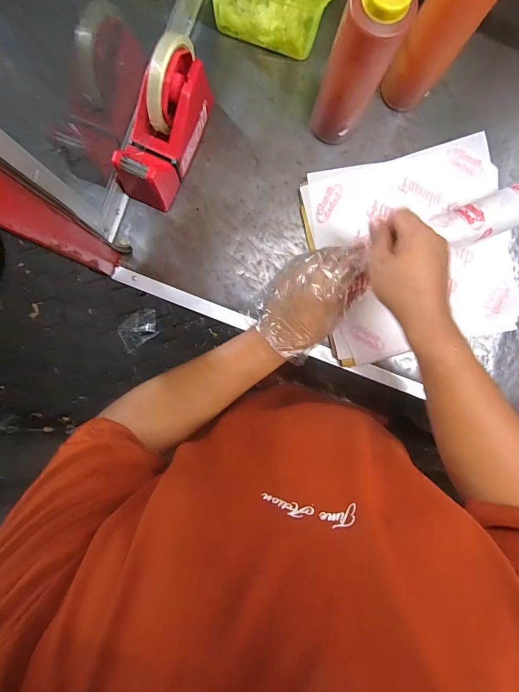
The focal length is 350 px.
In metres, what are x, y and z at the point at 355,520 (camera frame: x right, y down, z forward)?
(0.072, 0.131, 0.262)

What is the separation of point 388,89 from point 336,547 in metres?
0.54

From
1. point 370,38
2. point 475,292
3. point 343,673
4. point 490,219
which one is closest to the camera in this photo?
point 343,673

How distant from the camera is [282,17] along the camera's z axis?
44.1cm

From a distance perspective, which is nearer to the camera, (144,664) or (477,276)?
(144,664)

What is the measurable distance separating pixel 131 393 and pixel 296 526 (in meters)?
0.25

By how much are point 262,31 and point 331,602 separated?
1.963ft

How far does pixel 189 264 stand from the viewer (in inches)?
18.40

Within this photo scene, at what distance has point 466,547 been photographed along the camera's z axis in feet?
0.77

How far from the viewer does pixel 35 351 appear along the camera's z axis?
1.58 m

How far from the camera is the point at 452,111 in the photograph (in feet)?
1.59

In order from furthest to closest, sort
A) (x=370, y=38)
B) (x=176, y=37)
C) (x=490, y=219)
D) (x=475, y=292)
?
1. (x=475, y=292)
2. (x=490, y=219)
3. (x=176, y=37)
4. (x=370, y=38)

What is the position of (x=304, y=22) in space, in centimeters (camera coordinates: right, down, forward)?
(5.8, -41.2, 44.5)

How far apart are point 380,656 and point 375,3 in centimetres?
44.9

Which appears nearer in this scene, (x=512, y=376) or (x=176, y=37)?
(x=176, y=37)

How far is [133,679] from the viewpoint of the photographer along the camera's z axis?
0.534 feet

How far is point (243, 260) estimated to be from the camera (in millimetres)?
474

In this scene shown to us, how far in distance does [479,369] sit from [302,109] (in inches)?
15.84

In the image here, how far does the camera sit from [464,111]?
486mm

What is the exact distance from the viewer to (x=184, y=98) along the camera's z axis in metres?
0.39

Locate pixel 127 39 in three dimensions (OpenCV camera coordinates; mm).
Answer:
(-142, -331, 378)

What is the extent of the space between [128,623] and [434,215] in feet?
1.64
